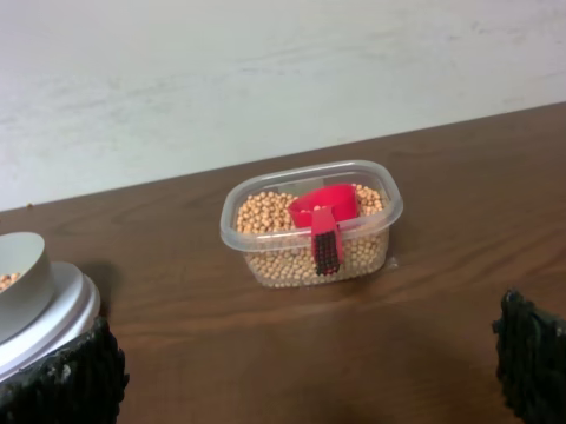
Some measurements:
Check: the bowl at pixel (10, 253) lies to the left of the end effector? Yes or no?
yes
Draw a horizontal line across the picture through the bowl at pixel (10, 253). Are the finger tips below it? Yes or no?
Yes.
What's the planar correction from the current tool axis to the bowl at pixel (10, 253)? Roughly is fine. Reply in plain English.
In the gripper's own frame, pointing the fingers straight at the bowl at pixel (10, 253) calls for a shift of 0.28 m to the left and 0.12 m down.
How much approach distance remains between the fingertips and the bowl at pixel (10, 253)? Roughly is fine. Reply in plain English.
Counting only the direction the gripper points, the bowl at pixel (10, 253) is ahead of the jaw tips by 0.24 m.
